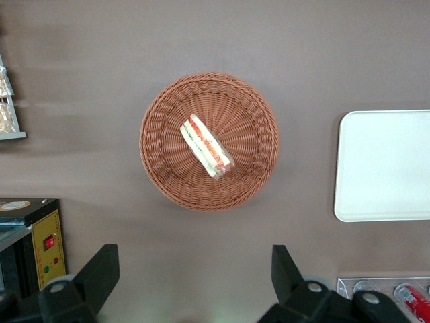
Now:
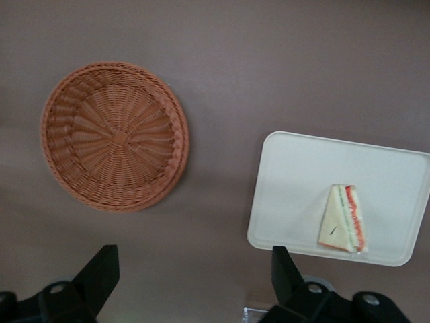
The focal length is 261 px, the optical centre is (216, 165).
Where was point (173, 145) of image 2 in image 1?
[258, 141]
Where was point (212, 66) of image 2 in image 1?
[284, 61]
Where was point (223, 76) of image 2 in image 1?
[295, 69]
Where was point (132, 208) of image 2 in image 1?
[233, 204]
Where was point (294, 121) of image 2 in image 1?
[365, 99]
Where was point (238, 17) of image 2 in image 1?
[302, 11]
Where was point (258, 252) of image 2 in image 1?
[346, 226]
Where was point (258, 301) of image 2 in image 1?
[350, 270]
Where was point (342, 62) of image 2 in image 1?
[405, 36]
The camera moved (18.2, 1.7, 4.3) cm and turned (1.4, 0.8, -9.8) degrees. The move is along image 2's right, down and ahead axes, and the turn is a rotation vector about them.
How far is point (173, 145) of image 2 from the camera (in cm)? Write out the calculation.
Same point in image 1: (258, 141)
Lens distortion: small
With the camera's turn undone = (258, 141) rotated by (-1.4, -0.8, 9.8) degrees = (257, 155)
Disparity in x = 257 - 173 = 84 px
Pixels from centre = 257 - 216 = 41 px
Depth = (focal length * move right - pixels from centre * move ahead) / disparity = (261 * 18.2 - 41 * 4.3) / 84 = (4750.2 - 176.3) / 84 = 4573.9 / 84 = 54.5 cm
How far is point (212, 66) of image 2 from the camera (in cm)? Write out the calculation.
Same point in image 1: (284, 61)
Lens distortion: small
With the camera's turn undone = (284, 61) rotated by (-1.4, -0.8, 9.8) degrees = (295, 81)
Disparity in x = 295 - 212 = 83 px
Pixels from centre = 295 - 216 = 79 px
Depth = (focal length * move right - pixels from centre * move ahead) / disparity = (261 * 18.2 - 79 * 4.3) / 83 = (4750.2 - 339.7) / 83 = 4410.5 / 83 = 53.1 cm
